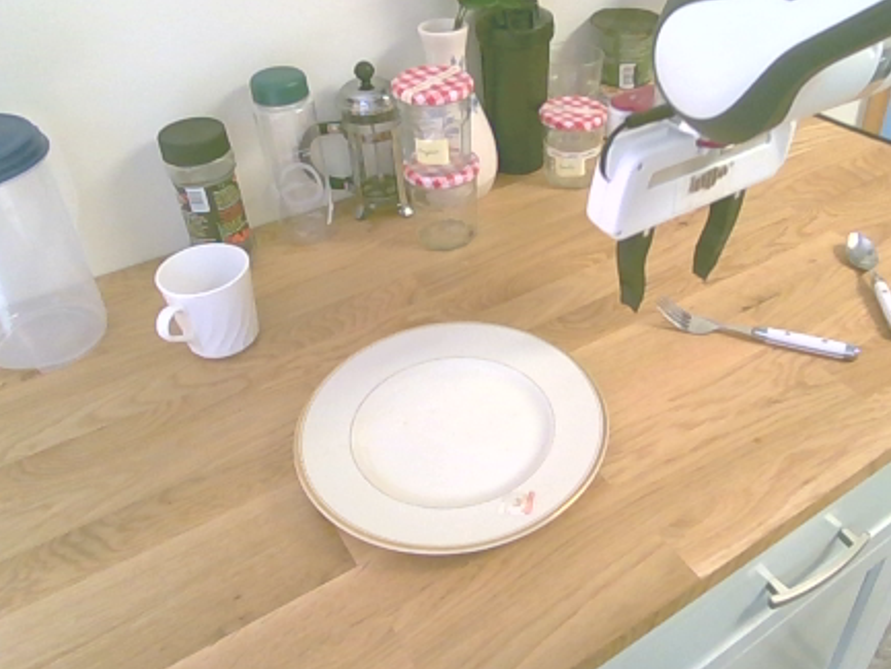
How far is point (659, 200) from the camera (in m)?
0.619
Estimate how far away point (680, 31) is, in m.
0.446
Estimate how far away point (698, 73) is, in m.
0.442
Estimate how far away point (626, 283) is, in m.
0.692
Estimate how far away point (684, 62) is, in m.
0.447
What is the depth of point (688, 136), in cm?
60.0
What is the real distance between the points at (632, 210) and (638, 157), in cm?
4.6
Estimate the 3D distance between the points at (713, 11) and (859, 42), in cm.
8.0
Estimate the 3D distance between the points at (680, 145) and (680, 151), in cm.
0.5
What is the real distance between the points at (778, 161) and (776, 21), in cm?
29.6
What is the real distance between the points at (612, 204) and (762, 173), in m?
0.168
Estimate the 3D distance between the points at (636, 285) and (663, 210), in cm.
7.7
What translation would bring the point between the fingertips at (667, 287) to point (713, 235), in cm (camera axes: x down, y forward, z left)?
-4.6, -1.2, -3.8
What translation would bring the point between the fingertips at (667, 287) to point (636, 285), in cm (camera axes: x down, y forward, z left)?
-0.2, -5.0, 3.5
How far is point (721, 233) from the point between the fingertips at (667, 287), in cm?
6.7
